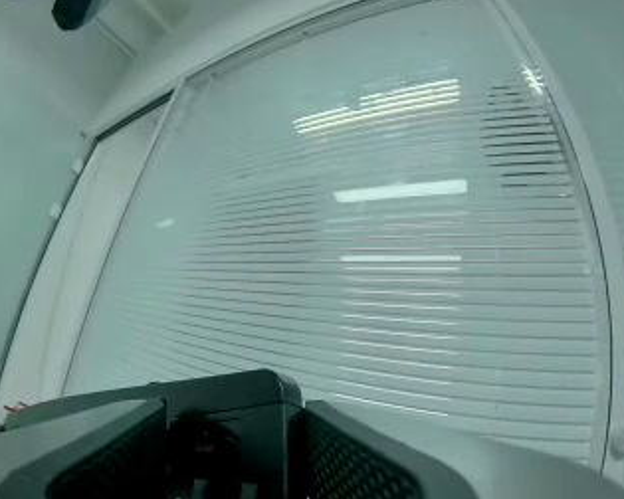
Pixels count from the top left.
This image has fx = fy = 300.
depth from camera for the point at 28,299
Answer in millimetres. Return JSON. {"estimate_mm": 1199}
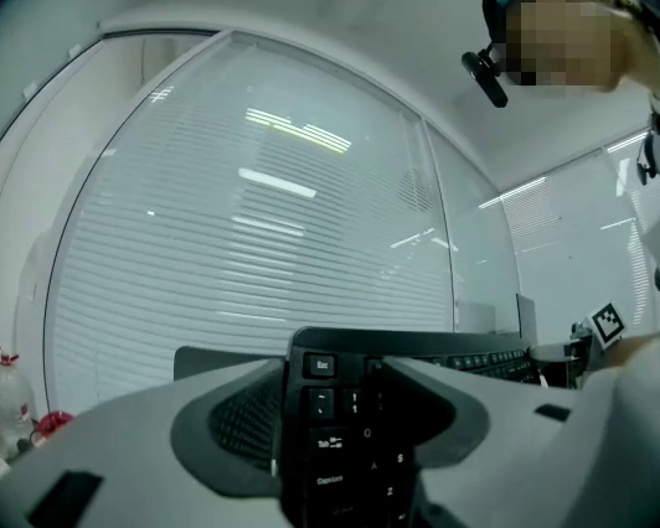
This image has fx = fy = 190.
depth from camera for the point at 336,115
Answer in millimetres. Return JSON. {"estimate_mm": 674}
